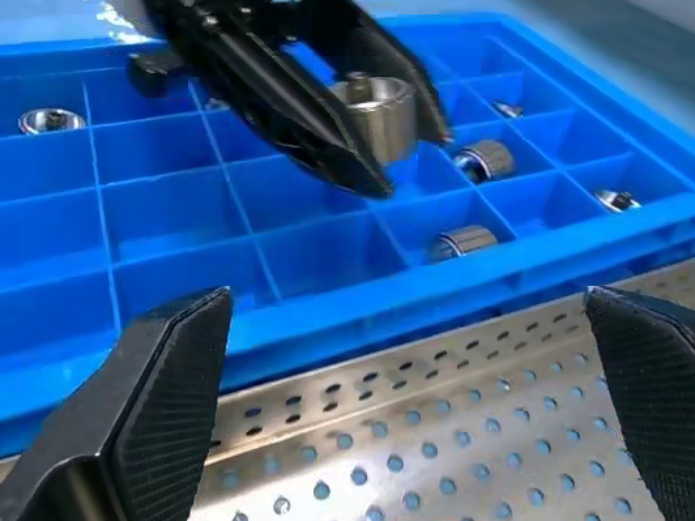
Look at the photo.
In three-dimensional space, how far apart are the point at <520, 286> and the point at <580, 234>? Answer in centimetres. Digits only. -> 3.5
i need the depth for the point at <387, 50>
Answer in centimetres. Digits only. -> 18.0
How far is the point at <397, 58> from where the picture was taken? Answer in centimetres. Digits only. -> 17.9
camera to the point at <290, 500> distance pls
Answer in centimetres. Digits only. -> 17.9
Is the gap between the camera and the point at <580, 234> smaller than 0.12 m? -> nope
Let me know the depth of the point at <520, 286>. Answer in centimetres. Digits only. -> 19.7
